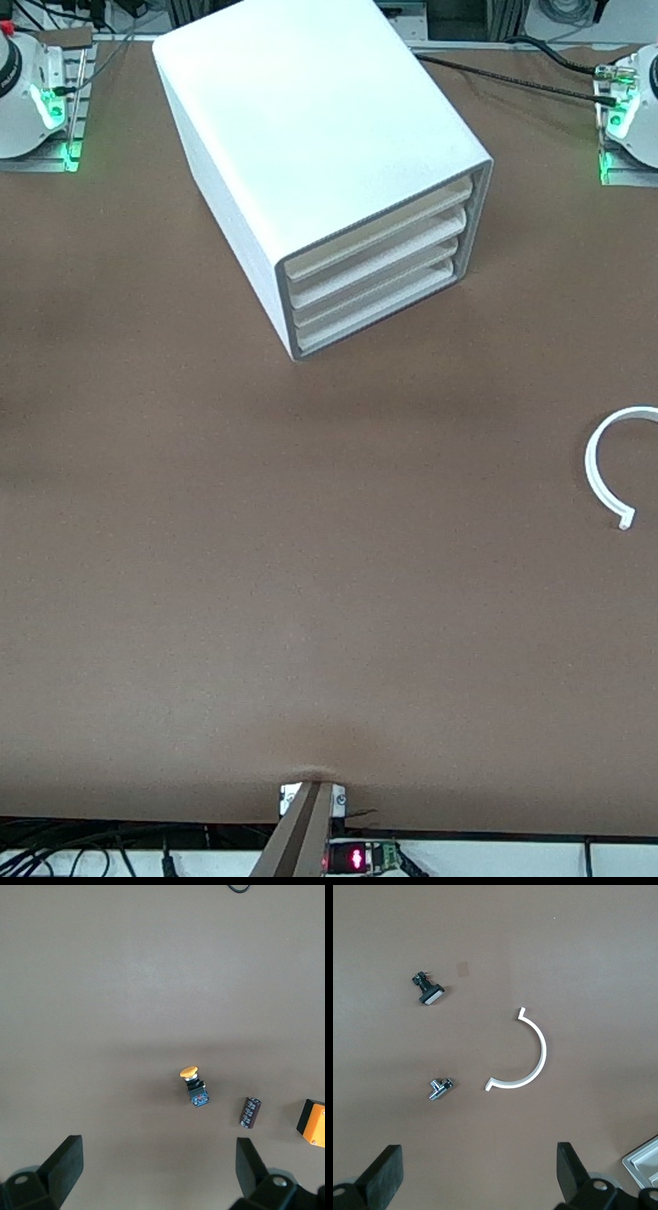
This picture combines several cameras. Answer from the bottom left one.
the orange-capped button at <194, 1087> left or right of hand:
right
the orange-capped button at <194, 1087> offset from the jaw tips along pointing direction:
14.7 in
